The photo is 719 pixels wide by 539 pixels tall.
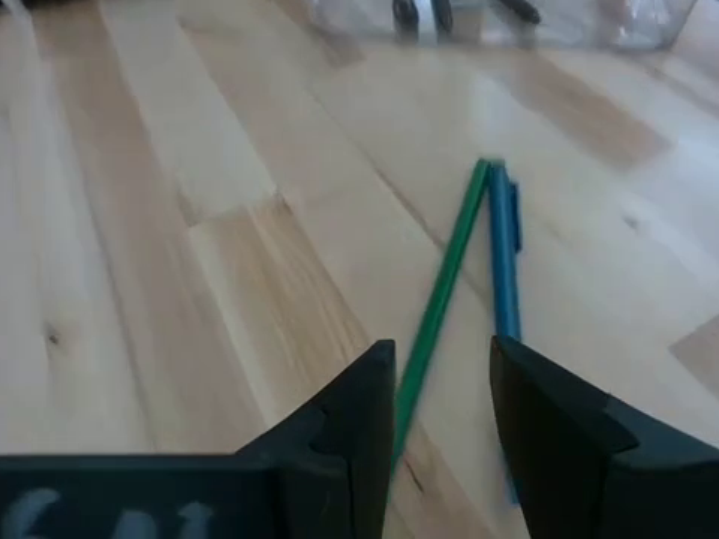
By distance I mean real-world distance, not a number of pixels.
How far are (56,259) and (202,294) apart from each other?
71mm

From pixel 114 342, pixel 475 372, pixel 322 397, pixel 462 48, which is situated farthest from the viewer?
pixel 462 48

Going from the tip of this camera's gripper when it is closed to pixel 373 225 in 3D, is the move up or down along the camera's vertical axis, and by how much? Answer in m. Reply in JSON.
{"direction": "up", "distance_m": 0.039}

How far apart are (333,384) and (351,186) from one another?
15.6cm

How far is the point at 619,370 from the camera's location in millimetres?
158

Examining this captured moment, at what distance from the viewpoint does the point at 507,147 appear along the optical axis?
234mm

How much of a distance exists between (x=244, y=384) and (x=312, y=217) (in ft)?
0.262

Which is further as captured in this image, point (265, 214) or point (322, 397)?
point (265, 214)

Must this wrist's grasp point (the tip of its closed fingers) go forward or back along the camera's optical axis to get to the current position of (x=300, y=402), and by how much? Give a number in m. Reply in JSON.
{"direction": "forward", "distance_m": 0.056}

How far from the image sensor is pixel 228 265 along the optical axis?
20.3 cm

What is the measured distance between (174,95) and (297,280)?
0.527 feet

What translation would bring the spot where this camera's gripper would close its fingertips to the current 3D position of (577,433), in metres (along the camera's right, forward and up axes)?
(0.011, -0.046, -0.002)

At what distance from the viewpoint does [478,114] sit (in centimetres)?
25.2

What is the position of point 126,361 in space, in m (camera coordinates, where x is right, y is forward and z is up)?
(-0.083, 0.180, -0.033)

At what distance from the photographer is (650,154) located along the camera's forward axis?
22.2 cm

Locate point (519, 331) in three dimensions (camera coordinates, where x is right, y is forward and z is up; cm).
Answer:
(5.7, 16.8, -2.2)

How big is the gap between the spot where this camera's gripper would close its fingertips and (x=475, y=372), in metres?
0.061

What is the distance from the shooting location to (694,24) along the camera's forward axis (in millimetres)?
292

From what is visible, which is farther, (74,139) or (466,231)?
(74,139)

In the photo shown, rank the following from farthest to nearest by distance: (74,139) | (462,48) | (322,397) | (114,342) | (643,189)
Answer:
(462,48) > (74,139) > (643,189) > (114,342) > (322,397)

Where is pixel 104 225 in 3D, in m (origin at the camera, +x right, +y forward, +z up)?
(-0.114, 0.225, 0.020)

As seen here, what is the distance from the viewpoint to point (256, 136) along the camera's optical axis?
256 millimetres

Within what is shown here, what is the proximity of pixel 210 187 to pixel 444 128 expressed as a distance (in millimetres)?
119

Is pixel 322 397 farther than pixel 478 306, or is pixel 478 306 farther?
pixel 478 306

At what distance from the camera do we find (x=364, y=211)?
0.215m

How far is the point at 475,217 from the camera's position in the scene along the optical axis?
20.6 centimetres

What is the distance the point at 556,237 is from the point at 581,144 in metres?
0.064
